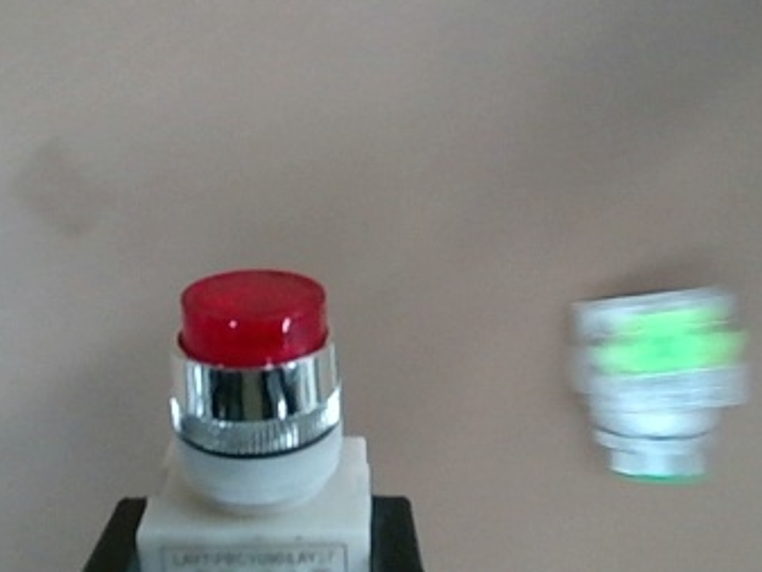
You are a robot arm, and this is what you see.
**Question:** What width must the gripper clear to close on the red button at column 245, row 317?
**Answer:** roughly 2.3 centimeters

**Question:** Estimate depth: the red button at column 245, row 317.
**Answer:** roughly 13.7 centimeters

